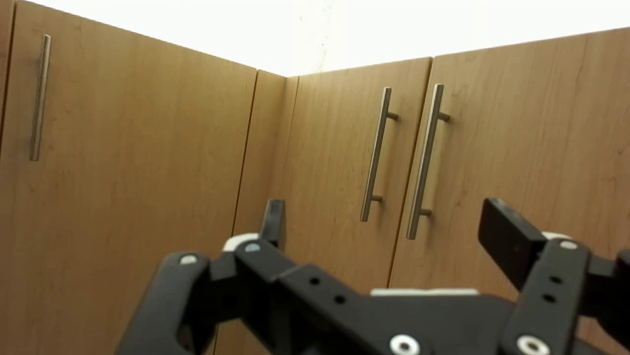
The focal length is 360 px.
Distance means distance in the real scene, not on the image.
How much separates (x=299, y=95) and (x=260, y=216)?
11.64 inches

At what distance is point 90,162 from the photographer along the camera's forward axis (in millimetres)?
657

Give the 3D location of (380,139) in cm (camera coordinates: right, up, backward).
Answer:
(10.2, 6.2, -57.9)

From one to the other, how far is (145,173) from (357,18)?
96.0 cm

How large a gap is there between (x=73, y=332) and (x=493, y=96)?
32.00 inches

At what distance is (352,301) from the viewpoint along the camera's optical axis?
3.32 inches

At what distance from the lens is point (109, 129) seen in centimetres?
66.6

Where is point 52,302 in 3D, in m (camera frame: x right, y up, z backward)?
(-0.476, -0.224, -0.652)

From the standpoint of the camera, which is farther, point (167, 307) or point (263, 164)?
point (263, 164)

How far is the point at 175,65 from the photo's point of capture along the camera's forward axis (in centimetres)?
71.5

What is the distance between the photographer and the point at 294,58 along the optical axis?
1263 millimetres

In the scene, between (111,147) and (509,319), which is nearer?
(509,319)

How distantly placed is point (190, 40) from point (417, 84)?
0.804 metres

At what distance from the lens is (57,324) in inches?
26.04

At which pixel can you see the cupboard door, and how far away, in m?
(541, 138), 0.405 m

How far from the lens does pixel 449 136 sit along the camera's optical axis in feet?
1.623

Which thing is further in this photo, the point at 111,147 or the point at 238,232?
the point at 238,232

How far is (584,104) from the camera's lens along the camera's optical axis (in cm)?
37.8
